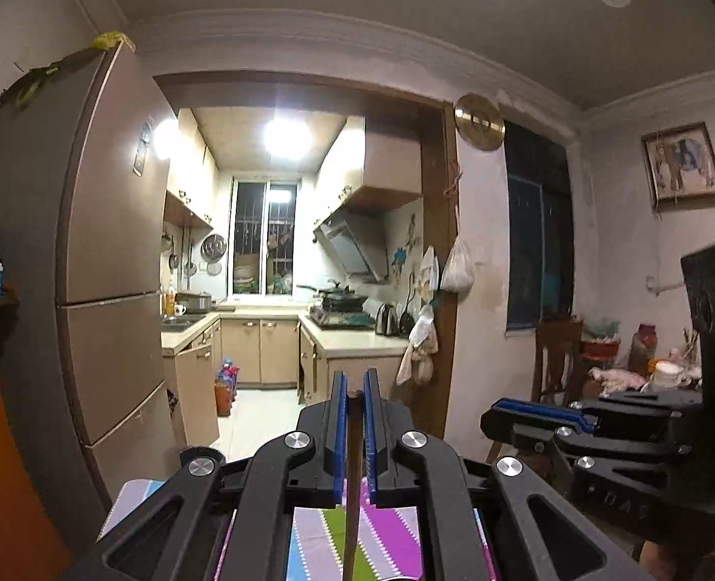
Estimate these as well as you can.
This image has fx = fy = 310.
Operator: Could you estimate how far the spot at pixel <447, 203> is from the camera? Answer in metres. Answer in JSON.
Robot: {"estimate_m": 1.467}
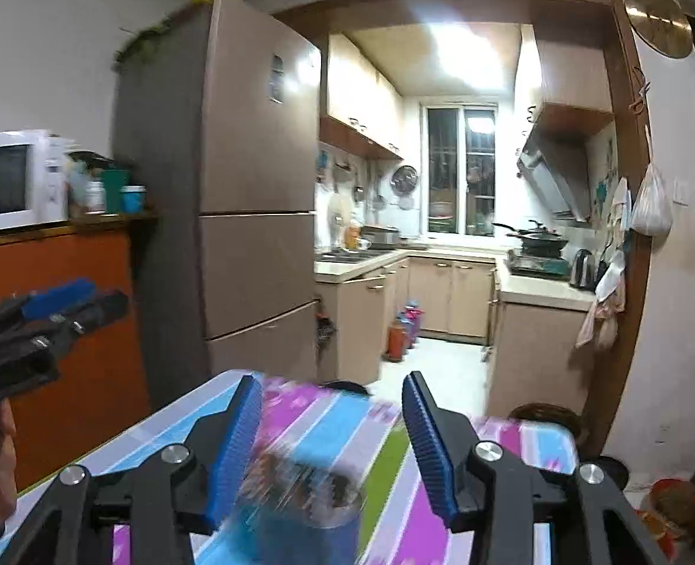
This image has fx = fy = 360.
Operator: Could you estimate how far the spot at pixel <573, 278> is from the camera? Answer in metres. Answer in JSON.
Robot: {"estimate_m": 1.637}
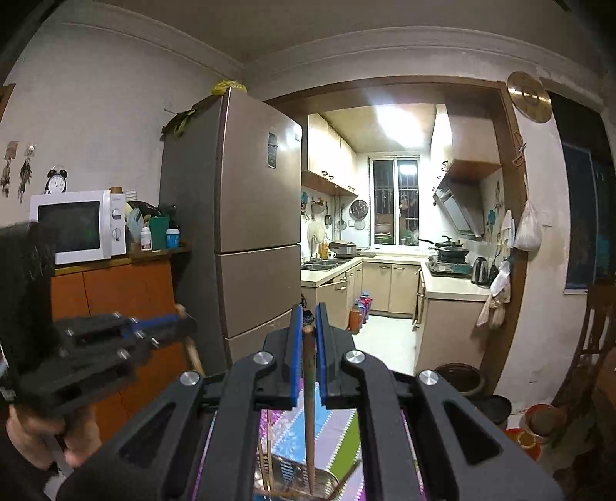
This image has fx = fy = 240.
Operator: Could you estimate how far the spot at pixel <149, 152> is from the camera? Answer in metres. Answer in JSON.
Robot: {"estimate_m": 1.021}
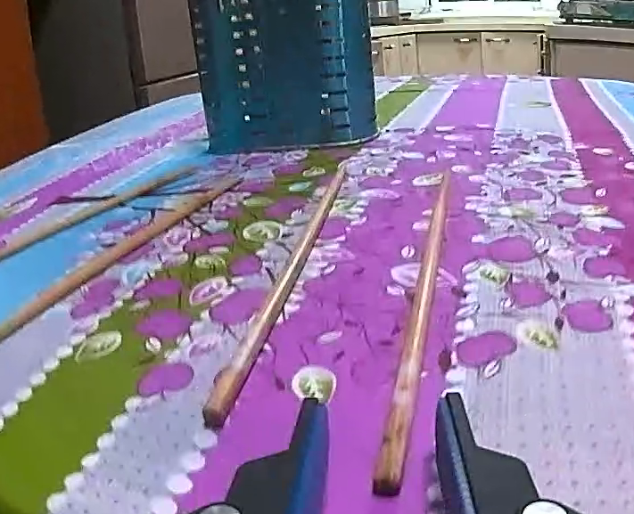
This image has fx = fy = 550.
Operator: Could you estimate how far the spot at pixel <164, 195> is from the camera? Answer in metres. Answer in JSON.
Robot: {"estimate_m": 0.363}
